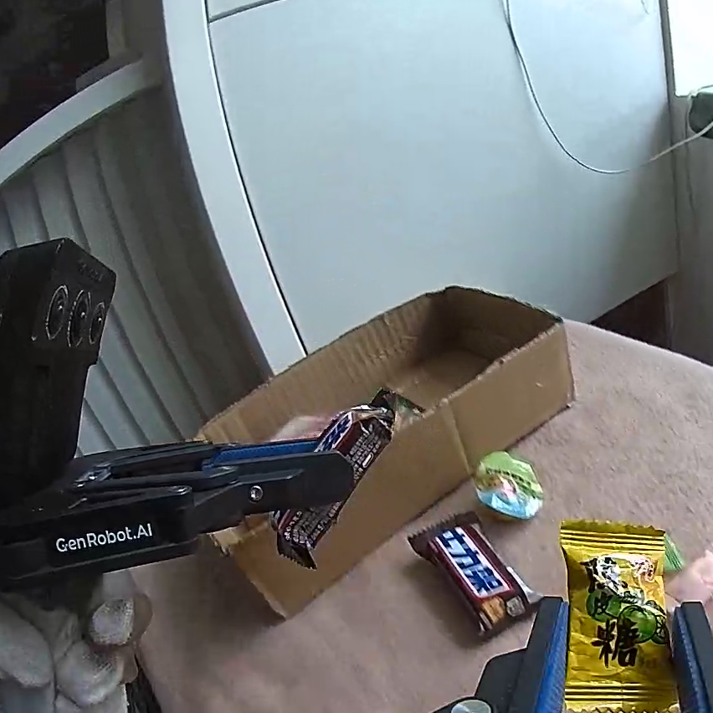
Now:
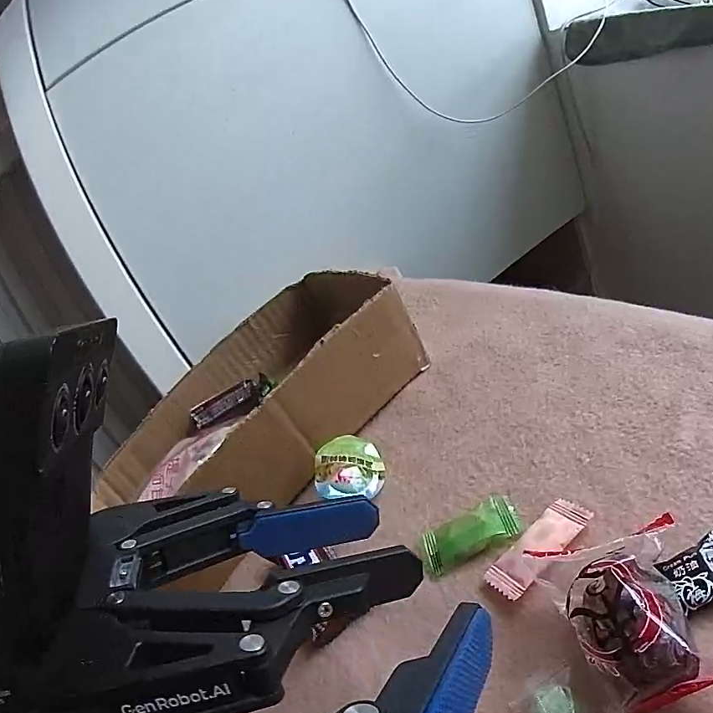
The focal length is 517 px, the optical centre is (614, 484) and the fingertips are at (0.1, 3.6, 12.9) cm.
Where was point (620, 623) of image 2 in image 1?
out of view
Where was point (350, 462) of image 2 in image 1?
[511, 478]
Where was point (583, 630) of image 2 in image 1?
out of view
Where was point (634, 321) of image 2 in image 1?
out of view
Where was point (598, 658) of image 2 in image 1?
out of view
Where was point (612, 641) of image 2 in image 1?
out of view
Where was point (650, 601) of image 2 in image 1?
out of view
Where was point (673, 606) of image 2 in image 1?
out of view
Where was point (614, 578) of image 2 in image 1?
out of view
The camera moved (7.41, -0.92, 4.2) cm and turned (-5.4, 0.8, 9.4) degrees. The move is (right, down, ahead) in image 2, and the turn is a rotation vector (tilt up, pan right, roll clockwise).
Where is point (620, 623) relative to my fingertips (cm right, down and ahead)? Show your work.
Same point in image 1: out of view, so can't triangulate
Depth ≈ 14.6 cm
Right of the camera = (x − centre x) × depth ÷ focal length = (620 − 614) × 14.6 ÷ 517 = 0.2 cm
Down from the camera = (y − centre y) × depth ÷ focal length = (623 − 484) × 14.6 ÷ 517 = 3.9 cm
Offset = (right, down, depth) − fingertips = (0.2, 3.9, 14.6) − (0.1, 3.6, 12.9) = (0.1, 0.3, 1.7) cm
If I closed now, would that point be between the fingertips? no
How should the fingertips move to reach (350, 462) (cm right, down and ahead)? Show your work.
Same point in image 1: (511, 478)
Lens distortion: too large to triangulate
Depth ≈ 24.3 cm
Right of the camera ≈ -13.7 cm
Down from the camera ≈ -1.1 cm
Offset = (right, down, depth) − fingertips = (-13.7, -1.1, 24.3) − (0.1, 3.6, 12.9) = (-13.8, -4.7, 11.4) cm
If I closed now, would that point be between the fingertips? no
